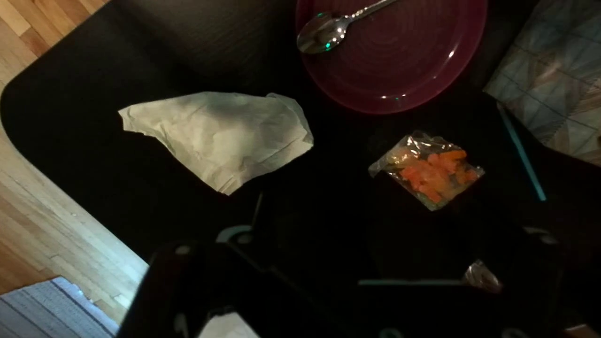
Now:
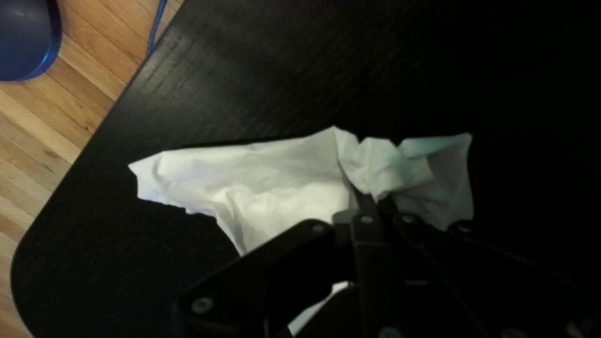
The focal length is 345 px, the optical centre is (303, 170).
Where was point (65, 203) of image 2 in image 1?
[38, 69]
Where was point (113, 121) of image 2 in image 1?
[71, 37]
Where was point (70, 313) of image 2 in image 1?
[29, 127]
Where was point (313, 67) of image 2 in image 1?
[169, 42]
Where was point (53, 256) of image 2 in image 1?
[26, 94]
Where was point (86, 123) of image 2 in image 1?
out of view
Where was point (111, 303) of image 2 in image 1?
[54, 127]
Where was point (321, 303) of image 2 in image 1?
on the gripper
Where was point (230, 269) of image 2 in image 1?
on the gripper
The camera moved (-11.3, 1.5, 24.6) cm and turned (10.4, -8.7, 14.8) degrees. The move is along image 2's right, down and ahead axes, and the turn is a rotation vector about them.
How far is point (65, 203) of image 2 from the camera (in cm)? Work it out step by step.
Same point in image 1: (38, 69)
Lens distortion: small
Without the rotation = (38, 69) rotated by (-10.4, 8.7, -14.8) degrees = (109, 196)
Shift in x = 109 - 65 = 44 px
Pixels from centre = 109 - 303 = -194 px
Depth = (focal length * move right - pixels from centre * move ahead) / shift = (345 * (-11.3) - (-194) * 24.6) / 44 = (-3898.5 - (-4772.4)) / 44 = 873.9 / 44 = 19.9 cm
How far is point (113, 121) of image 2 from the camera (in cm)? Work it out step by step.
Same point in image 1: (71, 37)
Lens distortion: small
Without the rotation = (71, 37) rotated by (-10.4, 8.7, -14.8) degrees = (132, 161)
Shift in y = 161 - 121 = 40 px
Pixels from centre = 161 - 170 = -9 px
Depth = (focal length * move down - pixels from centre * move ahead) / shift = (345 * 1.5 - (-9) * 24.6) / 40 = (517.5 - (-221.4)) / 40 = 738.9 / 40 = 18.5 cm
